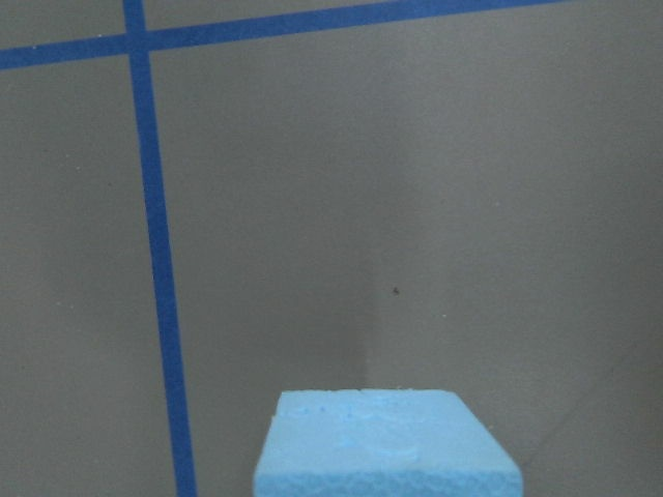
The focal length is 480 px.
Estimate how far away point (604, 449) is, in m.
0.232
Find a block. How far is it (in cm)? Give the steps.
Location: (344, 442)
Opposite edges: (264, 443), (497, 443)
Size in pixels = 497 - 264 = 233 px
Physical size ≈ 6.0 cm
Depth = focal length · physical size / size in pixels = 480 · 6.0 / 233 = 12.4 cm
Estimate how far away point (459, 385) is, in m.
0.233
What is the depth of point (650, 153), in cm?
23.1
